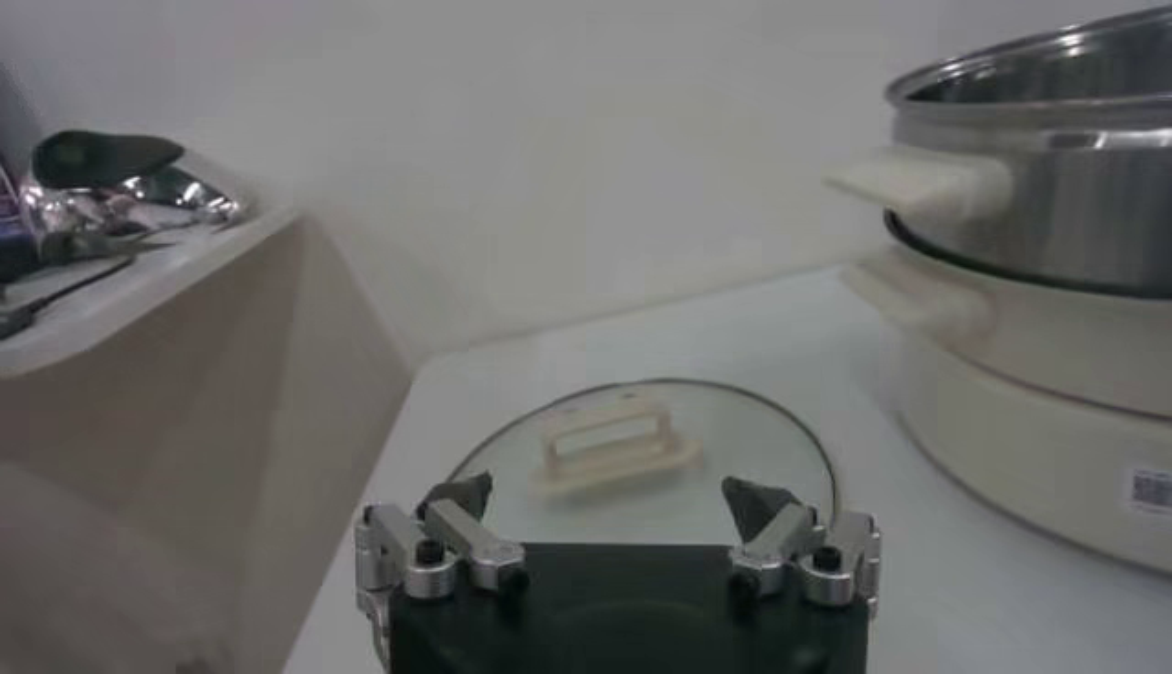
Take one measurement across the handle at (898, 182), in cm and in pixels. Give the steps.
Physical size ≈ 8.1 cm
Edge pixels: (832, 174), (1010, 197)
Size in the image = √((1010 − 832)² + (197 − 174)²) = 179 px
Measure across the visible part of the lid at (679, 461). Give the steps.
Physical size ≈ 27.2 cm
Edge pixels: (464, 461), (826, 461)
Size in the image = 826 − 464 = 362 px
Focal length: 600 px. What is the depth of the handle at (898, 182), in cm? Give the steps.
Distance from the camera = focal length × physical size ÷ size in the image = 600 × 8.1 ÷ 179 = 27.2 cm
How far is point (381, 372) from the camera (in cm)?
70.8
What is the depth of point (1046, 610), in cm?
28.1
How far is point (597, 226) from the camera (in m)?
0.65
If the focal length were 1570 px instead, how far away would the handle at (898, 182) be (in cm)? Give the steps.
Distance from the camera = focal length × physical size ÷ size in the image = 1570 × 8.1 ÷ 179 = 71.0 cm
